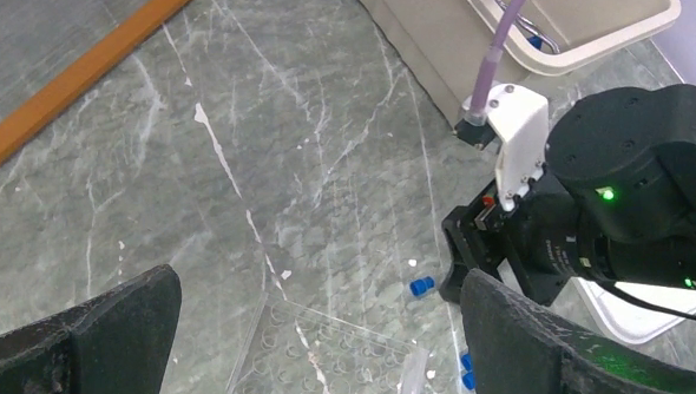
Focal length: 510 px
Give me the range from the camera to point (26,183). Roughly 15.2 inches
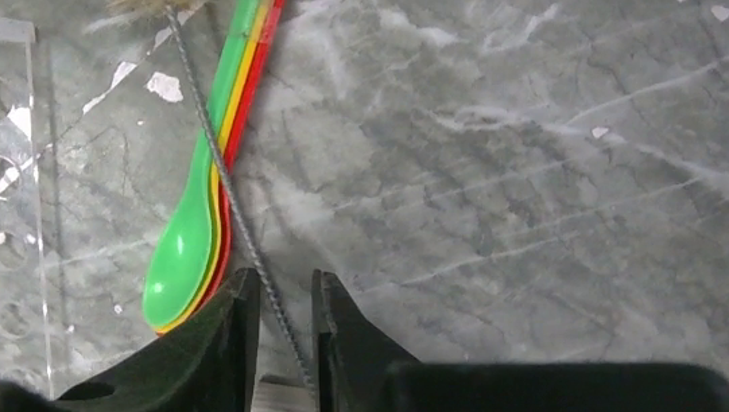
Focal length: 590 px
Give me the range from the camera to point (592,249). Roughly 6.1 inches
